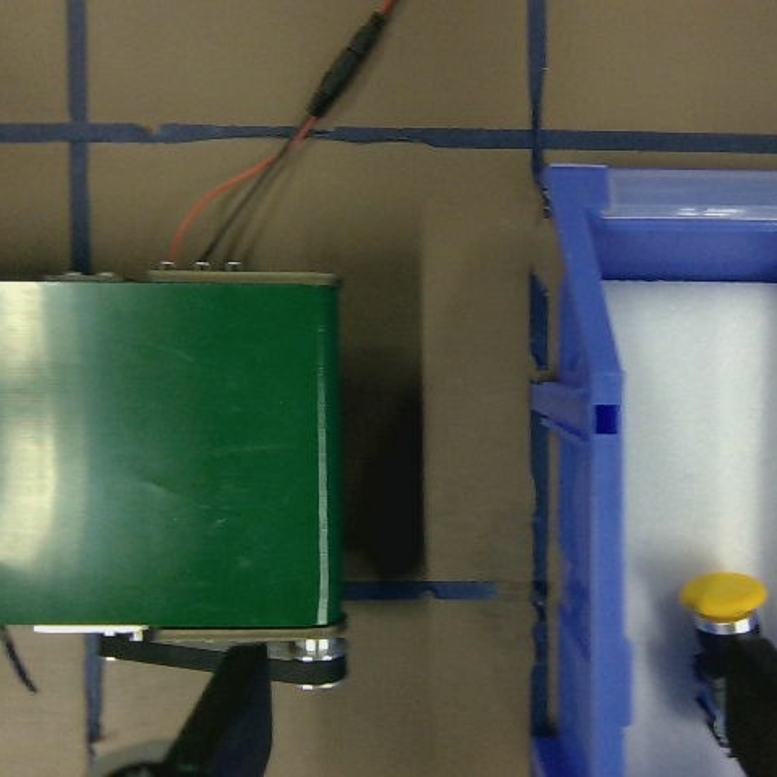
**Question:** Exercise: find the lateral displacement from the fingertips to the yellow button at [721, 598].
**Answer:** 11.9 cm right or so.

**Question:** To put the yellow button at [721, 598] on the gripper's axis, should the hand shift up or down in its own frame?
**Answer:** For pointing at the yellow button at [721, 598], the required vertical shift in the tool frame is down.

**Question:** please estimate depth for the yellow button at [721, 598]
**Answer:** The camera is 35.1 cm from the yellow button at [721, 598].

